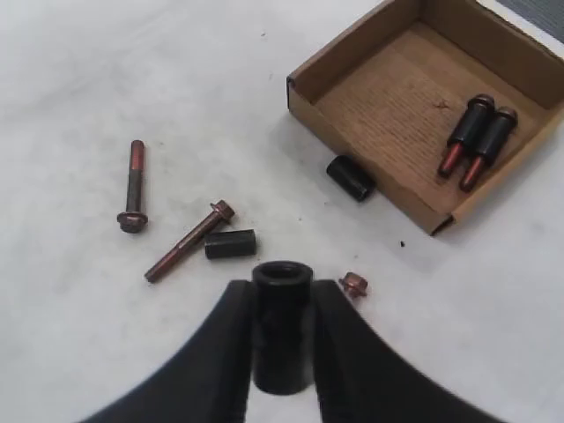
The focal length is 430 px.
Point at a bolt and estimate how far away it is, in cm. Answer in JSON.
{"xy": [187, 241], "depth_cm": 30.0}
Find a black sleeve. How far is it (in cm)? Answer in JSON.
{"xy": [282, 338], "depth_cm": 10.7}
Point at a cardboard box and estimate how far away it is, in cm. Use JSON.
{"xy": [388, 98], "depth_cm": 34.8}
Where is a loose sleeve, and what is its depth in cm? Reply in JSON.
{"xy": [230, 244], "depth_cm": 28.9}
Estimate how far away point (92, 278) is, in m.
0.298
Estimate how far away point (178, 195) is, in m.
0.321
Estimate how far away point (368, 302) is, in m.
0.286
